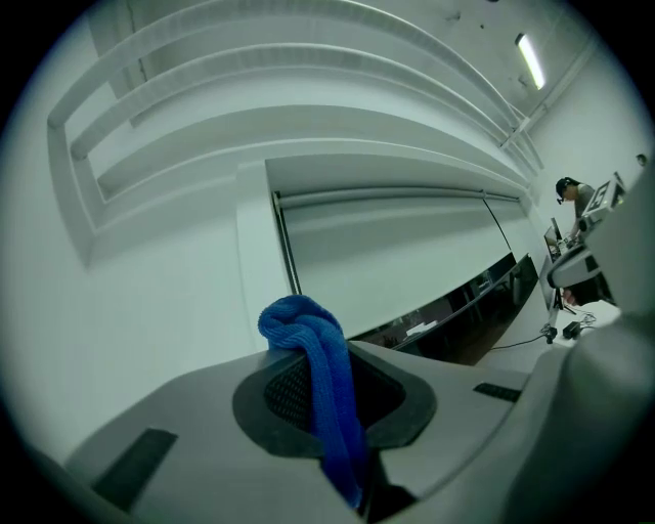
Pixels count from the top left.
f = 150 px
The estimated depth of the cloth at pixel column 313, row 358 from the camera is 8.0 cm.
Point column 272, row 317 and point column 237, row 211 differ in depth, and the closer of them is point column 272, row 317.
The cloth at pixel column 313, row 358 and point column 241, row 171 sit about 56.5 cm from each other.
